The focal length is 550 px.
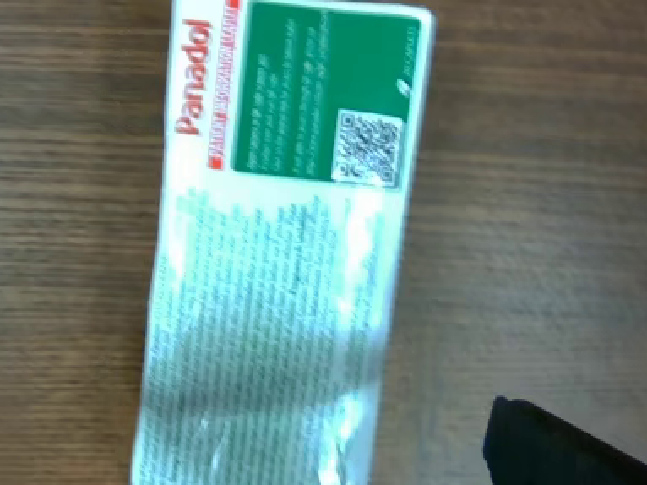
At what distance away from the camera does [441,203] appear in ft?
0.478

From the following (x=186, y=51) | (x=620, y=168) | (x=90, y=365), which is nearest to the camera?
(x=186, y=51)

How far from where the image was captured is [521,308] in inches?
6.00

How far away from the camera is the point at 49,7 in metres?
0.122

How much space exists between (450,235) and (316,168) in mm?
51

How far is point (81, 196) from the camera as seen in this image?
128mm

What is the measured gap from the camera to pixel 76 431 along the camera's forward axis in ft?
0.436

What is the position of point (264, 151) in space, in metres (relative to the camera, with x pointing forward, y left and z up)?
(0.108, 0.012, 0.018)

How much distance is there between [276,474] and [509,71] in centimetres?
11.3

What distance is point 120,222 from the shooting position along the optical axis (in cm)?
13.0

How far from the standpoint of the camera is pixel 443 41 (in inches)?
5.59

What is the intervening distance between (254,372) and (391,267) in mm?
36

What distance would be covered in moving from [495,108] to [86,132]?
0.103 m

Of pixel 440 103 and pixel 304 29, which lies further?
pixel 440 103

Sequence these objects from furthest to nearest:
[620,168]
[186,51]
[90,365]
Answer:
1. [620,168]
2. [90,365]
3. [186,51]

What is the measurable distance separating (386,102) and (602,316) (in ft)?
0.293

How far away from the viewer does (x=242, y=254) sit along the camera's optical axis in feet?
0.360

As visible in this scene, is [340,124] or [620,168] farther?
[620,168]

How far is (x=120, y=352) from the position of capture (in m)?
0.133

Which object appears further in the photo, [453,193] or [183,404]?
[453,193]

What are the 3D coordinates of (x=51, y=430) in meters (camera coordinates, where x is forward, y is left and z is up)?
(0.132, 0.069, -0.048)

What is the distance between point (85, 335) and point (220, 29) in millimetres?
81

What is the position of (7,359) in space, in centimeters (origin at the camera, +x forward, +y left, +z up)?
(12.8, 7.9, -2.9)
